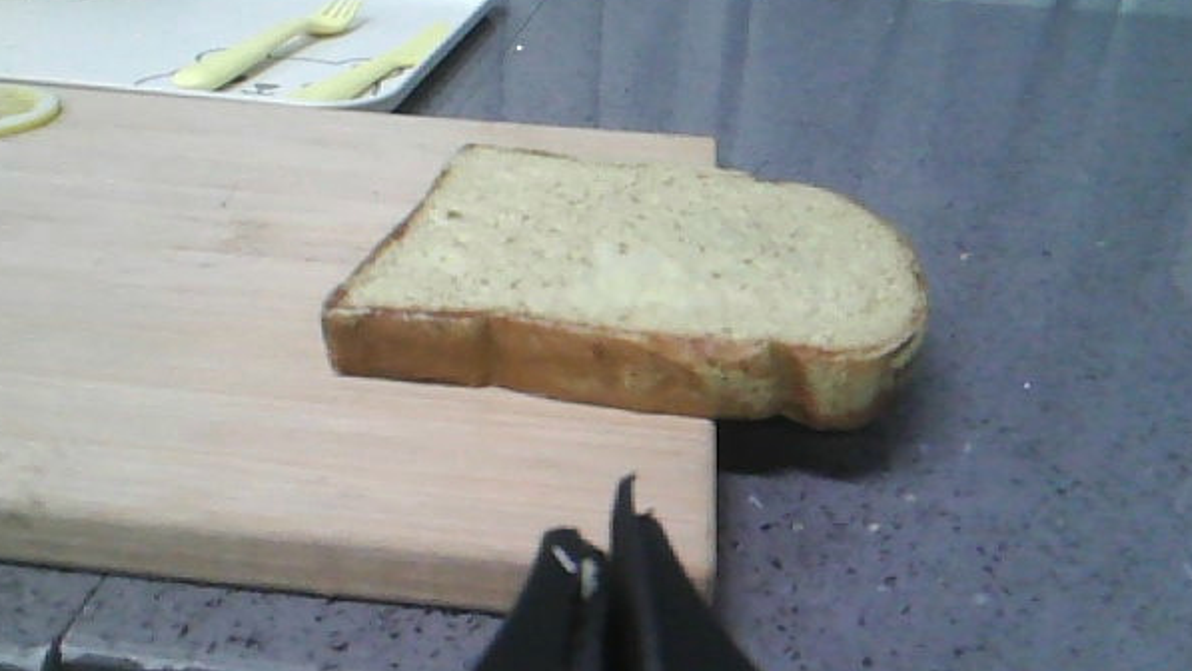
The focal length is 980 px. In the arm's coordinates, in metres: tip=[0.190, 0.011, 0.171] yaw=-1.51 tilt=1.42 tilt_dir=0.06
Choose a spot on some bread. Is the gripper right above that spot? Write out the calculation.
Bread: at (657, 288)
Where the gripper would land: below the image
Offset right in the image ≈ 0.014 m
Offset up in the image ≈ 0.132 m
Image right, in the arm's axes = (cos(yaw), sin(yaw)) = (cos(-1.51), sin(-1.51)) = (0.061, -0.998)
Image up, in the arm's axes = (-sin(yaw), cos(yaw)) = (0.998, 0.061)
Move = offset right * image right + offset up * image up = 0.014 * (0.061, -0.998) + 0.132 * (0.998, 0.061) = (0.133, -0.006) m
Goal = tip + move = (0.190, 0.011) + (0.133, -0.006) = (0.323, 0.005) m
Length of the move = sqrt(0.133^2 + (-0.006)^2) = 0.133 m
Lined up (within 0.02 m)? 0.133 >= 0.02, so no
